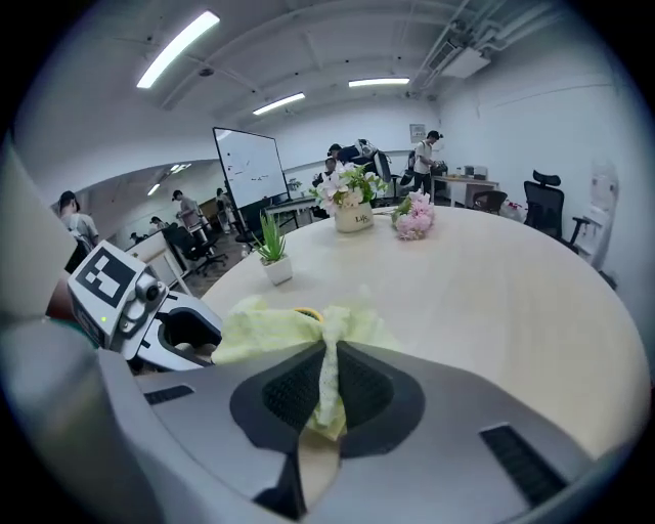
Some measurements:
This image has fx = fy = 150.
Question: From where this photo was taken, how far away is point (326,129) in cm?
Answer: 351

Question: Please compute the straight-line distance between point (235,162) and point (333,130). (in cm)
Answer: 353

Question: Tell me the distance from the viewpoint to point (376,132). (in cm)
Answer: 341

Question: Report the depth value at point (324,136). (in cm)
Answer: 362

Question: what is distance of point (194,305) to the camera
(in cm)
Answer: 16

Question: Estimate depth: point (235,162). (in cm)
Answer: 141

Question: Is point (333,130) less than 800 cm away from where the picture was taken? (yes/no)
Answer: yes

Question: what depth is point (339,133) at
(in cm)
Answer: 354

